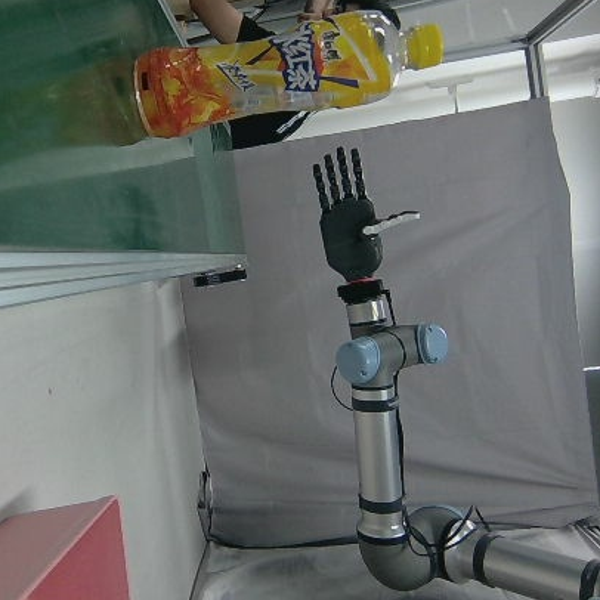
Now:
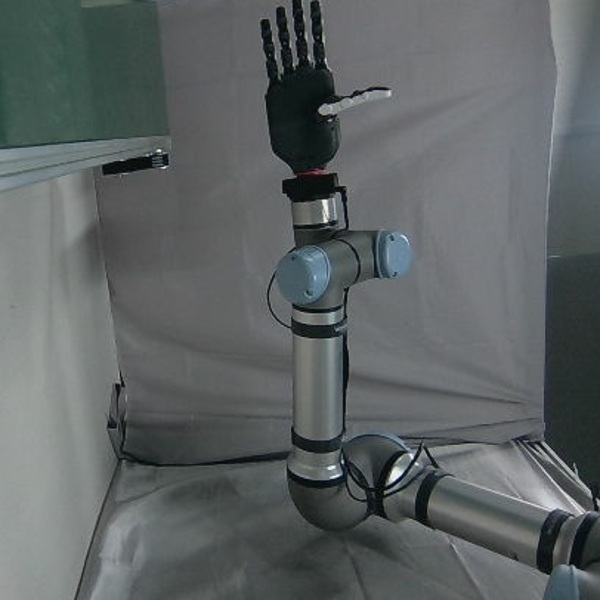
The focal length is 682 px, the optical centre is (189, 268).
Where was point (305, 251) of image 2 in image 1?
[358, 341]
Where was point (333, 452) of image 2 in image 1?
[395, 513]
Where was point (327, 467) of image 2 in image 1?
[391, 527]
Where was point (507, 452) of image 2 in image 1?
[566, 535]
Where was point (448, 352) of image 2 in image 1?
[501, 439]
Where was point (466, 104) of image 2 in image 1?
[493, 222]
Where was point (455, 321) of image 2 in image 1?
[504, 410]
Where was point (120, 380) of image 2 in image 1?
[205, 469]
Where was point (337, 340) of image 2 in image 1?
[391, 414]
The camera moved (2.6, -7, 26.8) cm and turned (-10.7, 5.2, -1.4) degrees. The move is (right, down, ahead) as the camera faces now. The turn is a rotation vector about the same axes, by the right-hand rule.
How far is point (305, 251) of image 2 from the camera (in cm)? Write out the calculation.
Same point in image 1: (358, 341)
Lens distortion: small
Corrected for the turn = (358, 341) rotated by (10.7, -5.2, 1.4) degrees = (293, 216)
Disparity in y = 216 - 251 = -35 px
Pixels from centre = 216 - 268 = -52 px
Depth = (focal length × move down - pixels from centre × move ahead) / disparity = (682 × (-7) - (-52) × 26.8) / (-35) = (-4774 - (-1393.6)) / (-35) = -3380.4 / (-35) = 96.6 cm
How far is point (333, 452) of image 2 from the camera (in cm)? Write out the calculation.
Same point in image 1: (395, 513)
Lens distortion: small
Corrected for the turn = (395, 513) rotated by (10.7, -5.2, 1.4) degrees = (317, 377)
Disparity in y = 377 - 452 = -75 px
Pixels from centre = 377 - 268 = 109 px
Depth = (focal length × move down - pixels from centre × move ahead) / disparity = (682 × (-7) - 109 × 26.8) / (-75) = (-4774 - 2921.2) / (-75) = -7695.2 / (-75) = 102.6 cm
